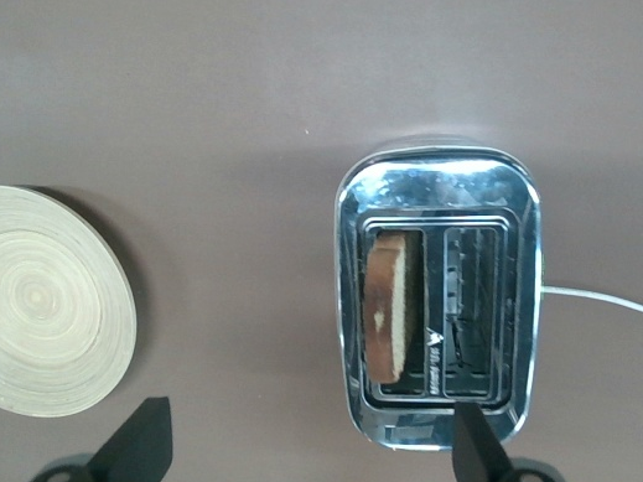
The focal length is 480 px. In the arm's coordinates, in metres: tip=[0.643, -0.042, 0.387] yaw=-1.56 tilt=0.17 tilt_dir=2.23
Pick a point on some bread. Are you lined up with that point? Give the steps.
Bread: pixel (393, 271)
Going straight down, the gripper lands at: (363, 271)
Error right in the picture ≈ 0.021 m
Error up in the picture ≈ 0.001 m
Picture right, in the arm's axes = (cos(yaw), sin(yaw)) = (cos(-1.56), sin(-1.56)) = (0.011, -1.000)
Picture up, in the arm's axes = (-sin(yaw), cos(yaw)) = (1.000, 0.011)
Move = error right * picture right + error up * picture up = 0.021 * (0.011, -1.000) + 0.001 * (1.000, 0.011) = (0.001, -0.021) m
New position = tip + move = (0.643, -0.042) + (0.001, -0.021) = (0.644, -0.063) m
Distance to move = sqrt(0.001^2 + (-0.021)^2) = 0.021 m
Lined up (within 0.02 m)? 0.021 >= 0.02, so no
